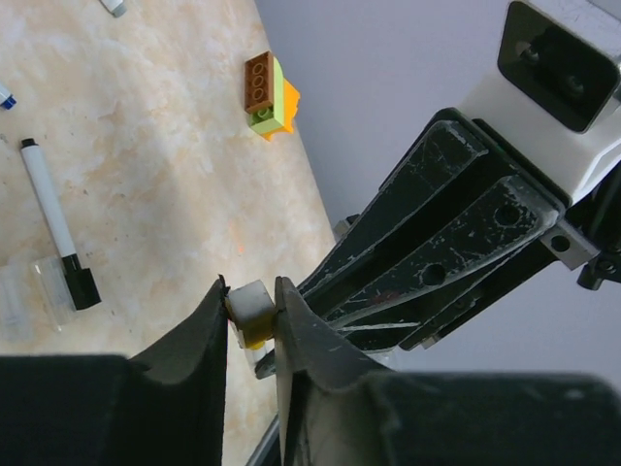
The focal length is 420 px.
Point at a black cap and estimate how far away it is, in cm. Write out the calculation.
Pixel: (80, 282)
Edge pixels: (70, 255), (89, 307)
Size in the image = √((89 - 70)² + (307 - 255)²) = 55 px
Real size ≈ 3.3 cm
Depth = focal length × real size / size in the image = 420 × 3.3 / 55 = 25.2 cm
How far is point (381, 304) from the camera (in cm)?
16.4
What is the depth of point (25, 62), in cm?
25.5
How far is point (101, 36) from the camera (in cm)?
30.6
